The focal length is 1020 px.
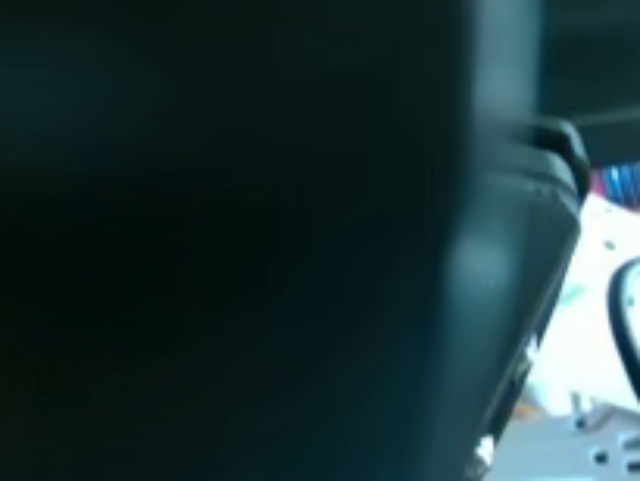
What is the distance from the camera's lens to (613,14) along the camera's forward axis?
226 mm

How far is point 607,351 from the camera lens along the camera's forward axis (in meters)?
0.343

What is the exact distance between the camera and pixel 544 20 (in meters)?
0.228

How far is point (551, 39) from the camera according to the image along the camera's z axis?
0.229 meters
